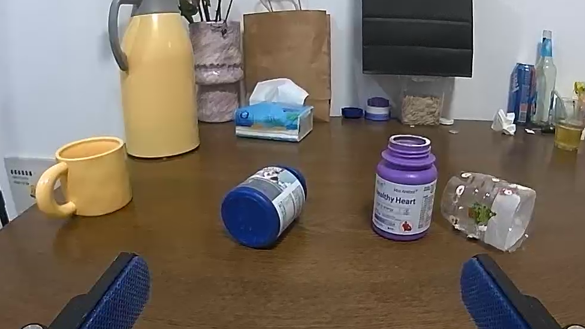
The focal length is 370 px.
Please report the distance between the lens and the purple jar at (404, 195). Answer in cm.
around 35 centimeters
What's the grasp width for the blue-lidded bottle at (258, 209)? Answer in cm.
around 6 centimeters
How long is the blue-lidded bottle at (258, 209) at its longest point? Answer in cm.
around 9 centimeters
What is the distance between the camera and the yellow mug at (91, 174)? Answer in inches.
around 15 inches
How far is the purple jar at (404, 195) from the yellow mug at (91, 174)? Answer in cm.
around 35 centimeters
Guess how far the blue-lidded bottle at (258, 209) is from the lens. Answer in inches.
around 13 inches
